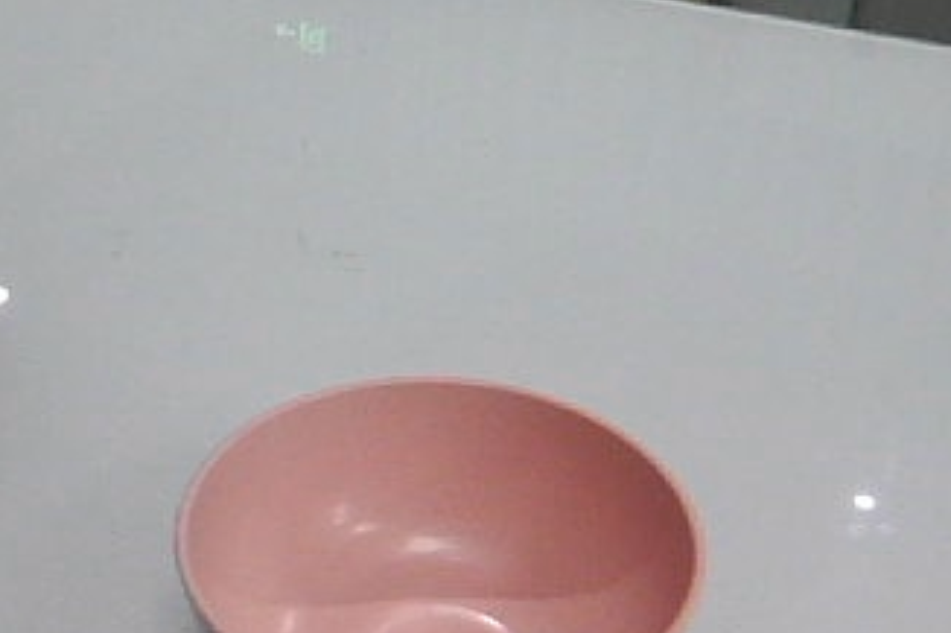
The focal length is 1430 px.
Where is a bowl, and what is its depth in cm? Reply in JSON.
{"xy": [383, 523], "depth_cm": 41.7}
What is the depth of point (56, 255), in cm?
57.8
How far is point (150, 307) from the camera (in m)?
0.549
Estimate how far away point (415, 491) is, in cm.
41.9
